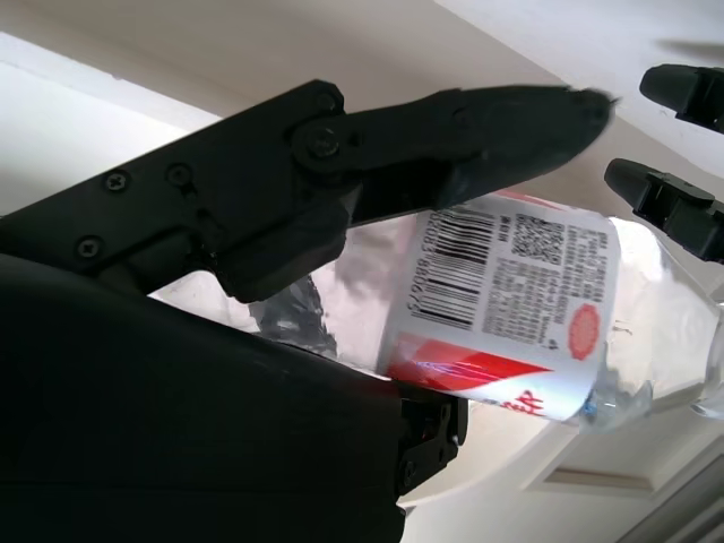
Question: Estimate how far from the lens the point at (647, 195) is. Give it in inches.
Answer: 11.0 in

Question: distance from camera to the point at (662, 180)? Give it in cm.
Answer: 27.2 cm

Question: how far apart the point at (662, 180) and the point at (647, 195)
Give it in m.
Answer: 0.012 m

